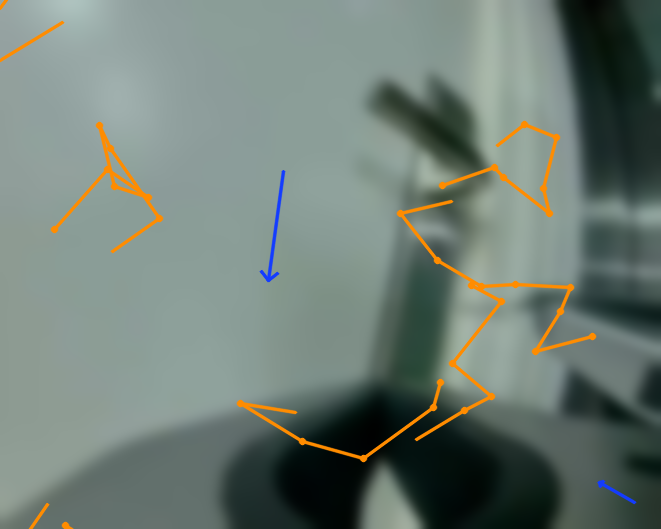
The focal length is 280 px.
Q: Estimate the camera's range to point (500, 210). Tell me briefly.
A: Roughly 25.5 cm.
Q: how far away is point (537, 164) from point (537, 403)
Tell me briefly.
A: It's about 30.1 cm.
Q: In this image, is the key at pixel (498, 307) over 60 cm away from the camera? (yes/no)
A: no
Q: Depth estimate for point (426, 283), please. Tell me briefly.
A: 23.8 cm or so.
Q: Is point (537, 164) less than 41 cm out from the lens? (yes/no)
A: yes
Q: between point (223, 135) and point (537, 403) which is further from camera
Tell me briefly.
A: Point (537, 403) is farther.
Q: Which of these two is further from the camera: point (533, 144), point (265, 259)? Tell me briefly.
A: I'd go with point (533, 144).
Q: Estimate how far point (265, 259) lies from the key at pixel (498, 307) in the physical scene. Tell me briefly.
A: My estimate is 22.6 cm.
